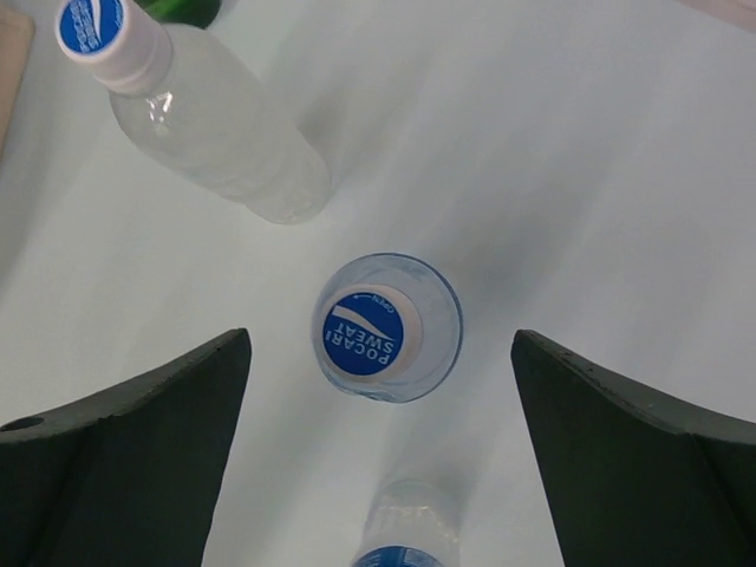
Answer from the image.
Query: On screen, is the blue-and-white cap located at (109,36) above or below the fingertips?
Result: Above
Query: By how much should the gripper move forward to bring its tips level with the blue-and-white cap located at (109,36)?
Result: Approx. 3in
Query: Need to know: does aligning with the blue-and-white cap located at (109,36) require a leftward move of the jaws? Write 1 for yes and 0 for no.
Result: 1
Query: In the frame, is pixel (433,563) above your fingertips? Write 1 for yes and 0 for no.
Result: 0
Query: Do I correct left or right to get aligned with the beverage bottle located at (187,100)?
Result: Left
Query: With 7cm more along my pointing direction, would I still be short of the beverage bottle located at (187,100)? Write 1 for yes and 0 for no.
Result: 1
